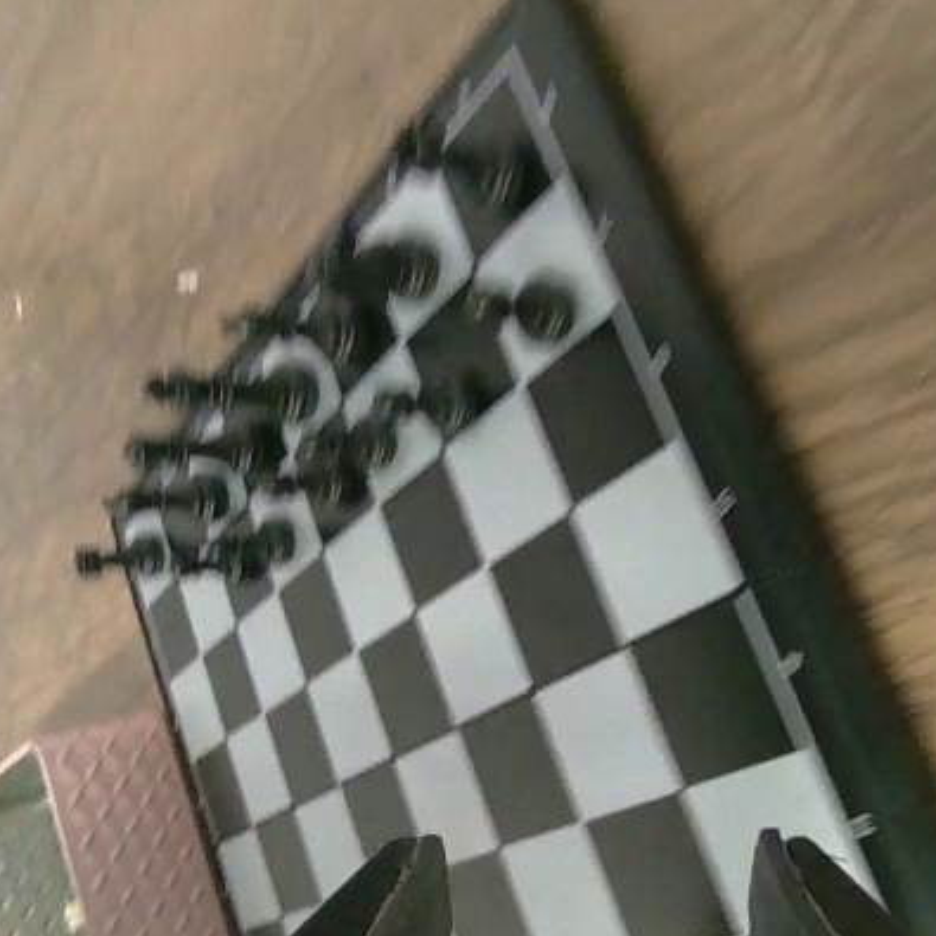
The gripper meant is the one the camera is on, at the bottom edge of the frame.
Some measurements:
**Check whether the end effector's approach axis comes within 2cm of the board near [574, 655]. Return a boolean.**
False

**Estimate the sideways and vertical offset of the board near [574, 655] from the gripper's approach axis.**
Left by 0.5cm; down by 3.7cm

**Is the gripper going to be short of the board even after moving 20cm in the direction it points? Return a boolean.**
False

